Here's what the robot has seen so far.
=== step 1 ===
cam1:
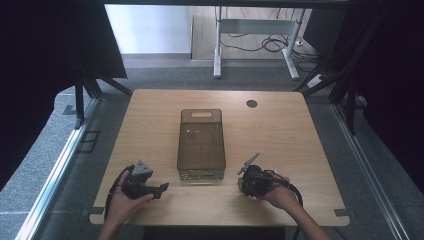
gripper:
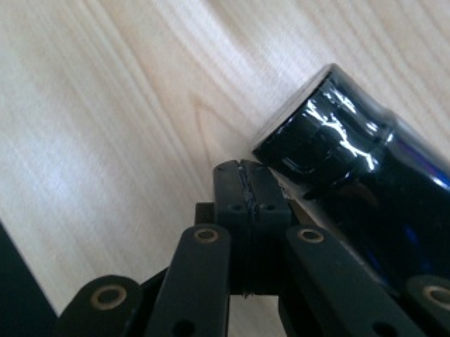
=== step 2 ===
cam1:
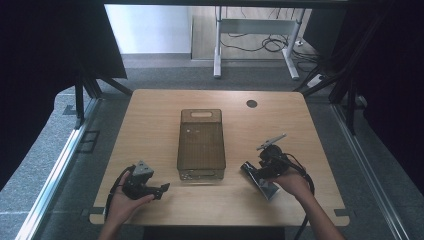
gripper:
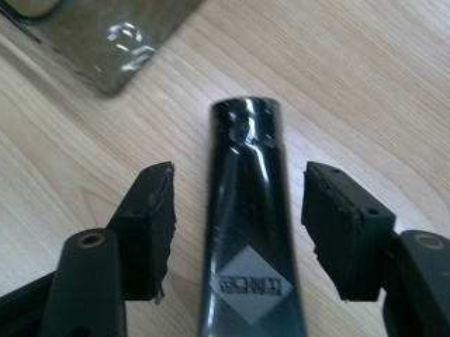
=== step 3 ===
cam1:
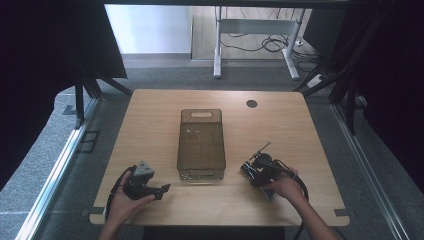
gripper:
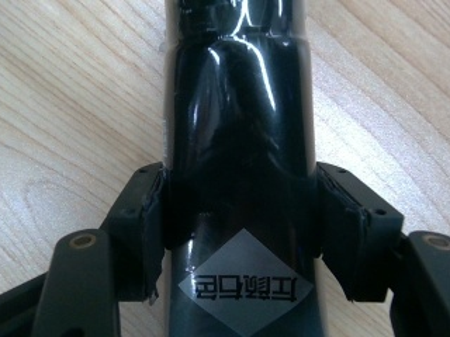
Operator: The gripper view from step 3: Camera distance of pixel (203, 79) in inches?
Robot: 2.8
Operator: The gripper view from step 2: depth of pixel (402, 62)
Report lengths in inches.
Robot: 7.4
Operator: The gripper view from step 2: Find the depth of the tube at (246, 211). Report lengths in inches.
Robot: 5.5
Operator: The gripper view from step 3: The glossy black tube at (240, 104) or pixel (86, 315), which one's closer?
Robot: pixel (86, 315)
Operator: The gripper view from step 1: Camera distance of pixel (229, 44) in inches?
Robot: 4.9
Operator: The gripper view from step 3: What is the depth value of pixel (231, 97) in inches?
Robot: 2.8
